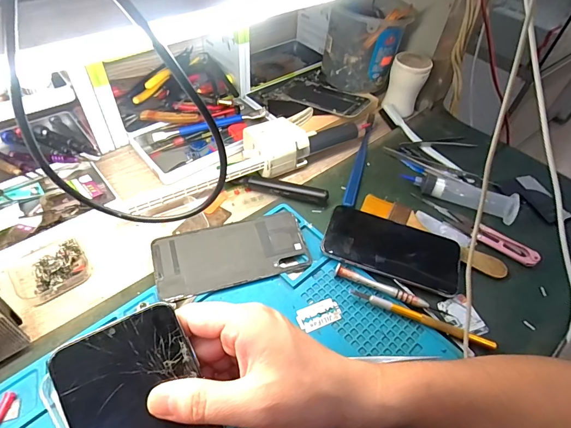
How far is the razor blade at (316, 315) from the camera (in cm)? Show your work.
Edge pixels: (298, 323), (339, 306)
Real size across the line of sight ≈ 4.2 cm
Size in the image = √((339 − 298)² + (323 − 306)²) = 44 px
Focal length ≈ 360 px
Distance from the camera = focal length × real size ÷ size in the image = 360 × 4.2 ÷ 44 = 34.4 cm
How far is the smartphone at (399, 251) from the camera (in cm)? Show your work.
Edge pixels: (327, 227), (460, 272)
Real size across the line of sight ≈ 15.1 cm
Size in the image = √((460 − 327)² + (272 − 227)²) = 140 px
Distance from the camera = focal length × real size ÷ size in the image = 360 × 15.1 ÷ 140 = 38.8 cm
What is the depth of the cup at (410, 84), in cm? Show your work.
Edge pixels: (424, 55), (400, 116)
Real size across the line of sight ≈ 10.0 cm
Size in the image = √((424 − 400)² + (116 − 55)²) = 66 px
Distance from the camera = focal length × real size ÷ size in the image = 360 × 10.0 ÷ 66 = 54.5 cm
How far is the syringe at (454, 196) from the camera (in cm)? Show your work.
Edge pixels: (401, 176), (520, 204)
Real size across the line of sight ≈ 15.0 cm
Size in the image = √((520 − 401)² + (204 − 176)²) = 122 px
Distance from the camera = focal length × real size ÷ size in the image = 360 × 15.0 ÷ 122 = 44.3 cm
